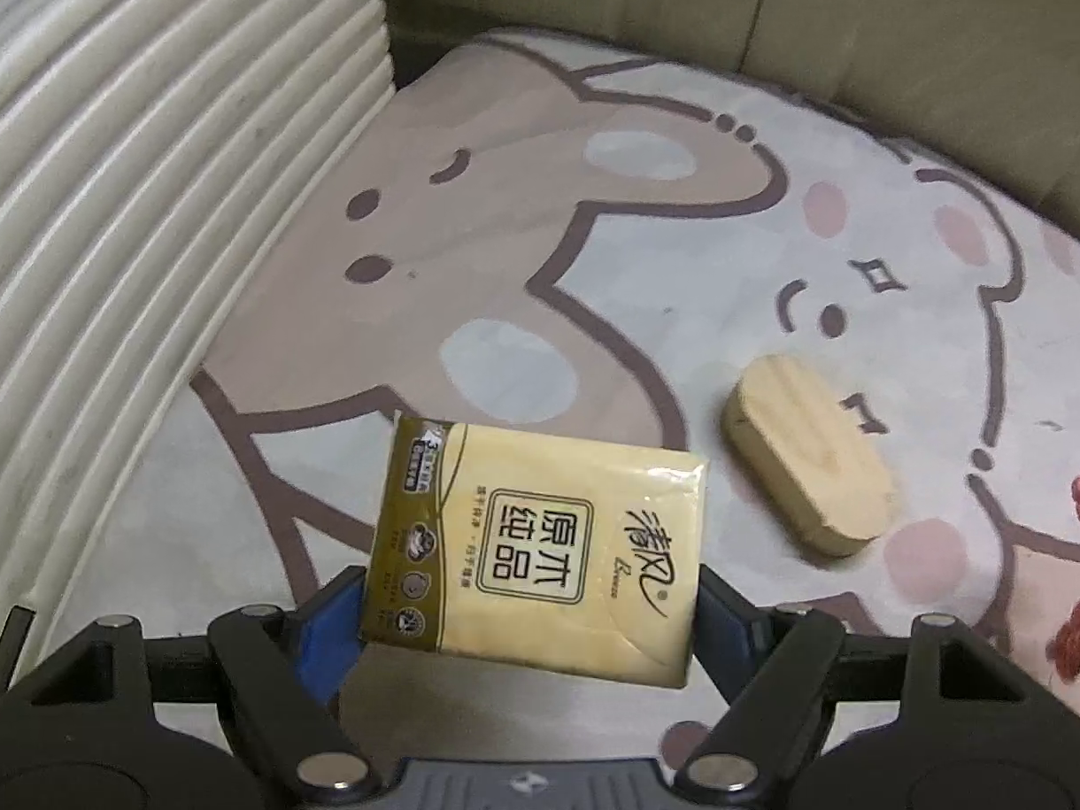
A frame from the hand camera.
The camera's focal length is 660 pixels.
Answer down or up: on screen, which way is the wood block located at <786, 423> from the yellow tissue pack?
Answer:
up
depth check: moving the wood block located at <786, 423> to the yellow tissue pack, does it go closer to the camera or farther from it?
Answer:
closer
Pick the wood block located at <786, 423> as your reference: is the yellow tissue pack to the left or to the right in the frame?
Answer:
left
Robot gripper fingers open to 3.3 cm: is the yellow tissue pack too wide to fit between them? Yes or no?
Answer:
yes
